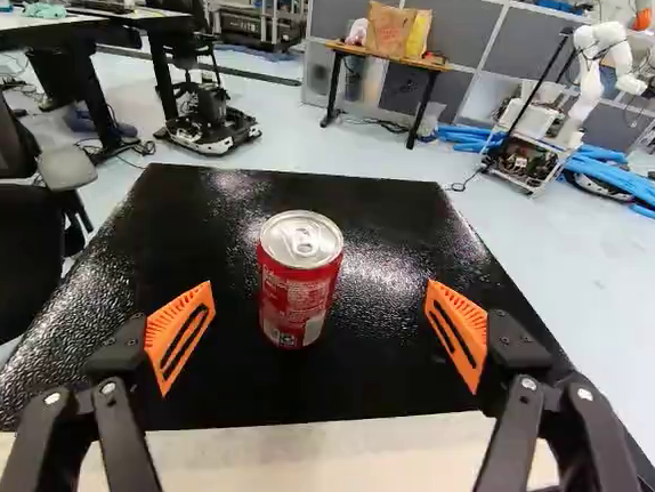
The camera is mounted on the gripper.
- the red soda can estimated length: 0.109 m.
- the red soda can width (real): 0.050 m.
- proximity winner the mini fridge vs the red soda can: The red soda can.
